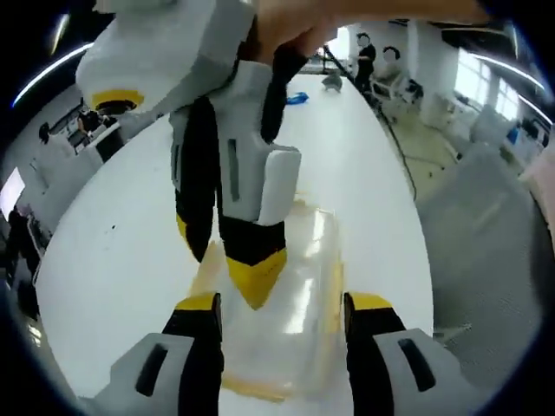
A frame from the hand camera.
Query: From the camera, how far is the point at (410, 228) in centimetres?
Result: 23.3
Query: Range to the point at (376, 133) in centimetres?
Result: 44.6
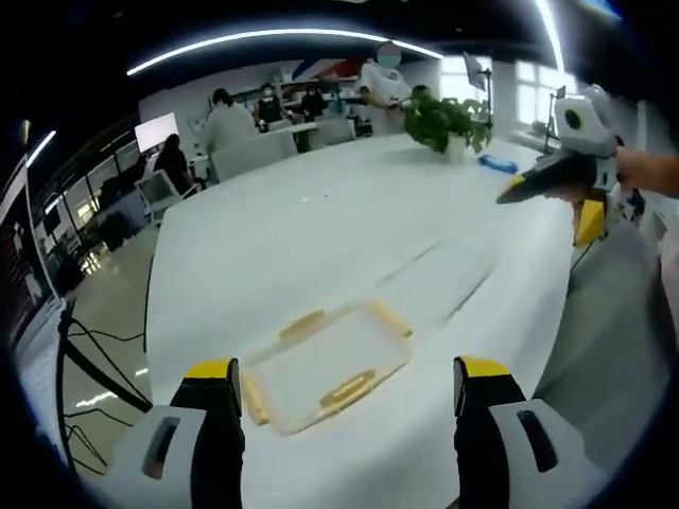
Query: From the camera, how far is the point at (241, 190) in centimetres?
Result: 75.6
Query: Range to the white table at (317, 223) in centimetres?
Result: 48.0
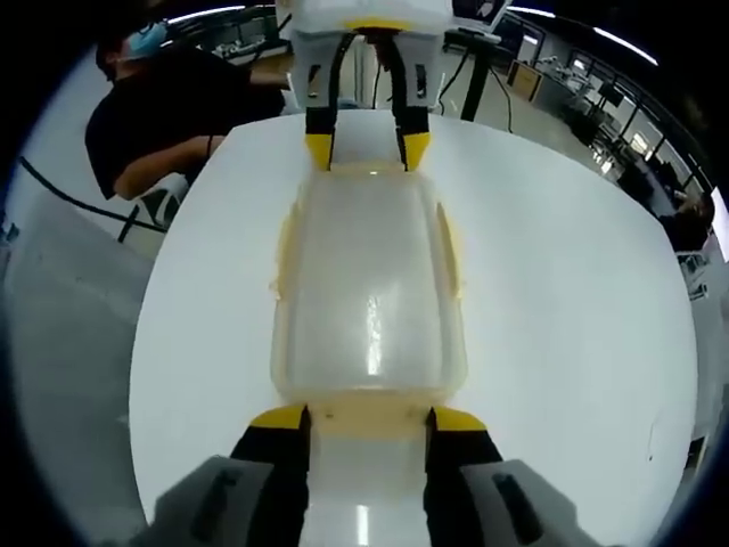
Query: From the camera, how far is the point at (442, 252) in centimetres?
Result: 14.7
Query: Range to the round white table at (558, 296) in centimetres?
Result: 15.3
